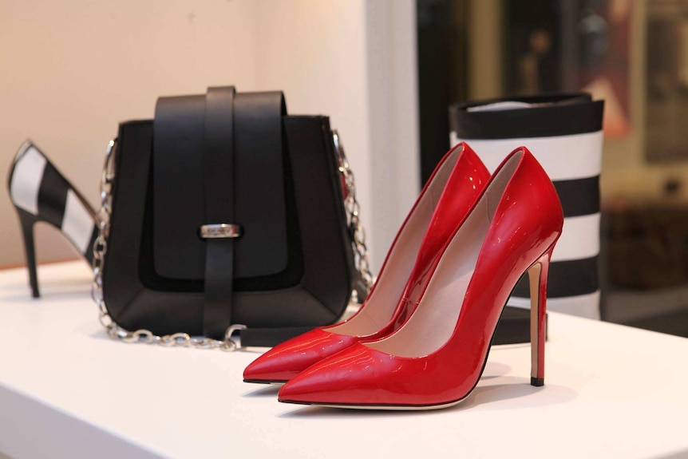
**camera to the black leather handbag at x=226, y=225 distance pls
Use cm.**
109.2 cm

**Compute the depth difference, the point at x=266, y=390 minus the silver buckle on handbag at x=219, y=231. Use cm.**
-16.0 cm

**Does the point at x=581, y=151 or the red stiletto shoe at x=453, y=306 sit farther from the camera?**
the point at x=581, y=151

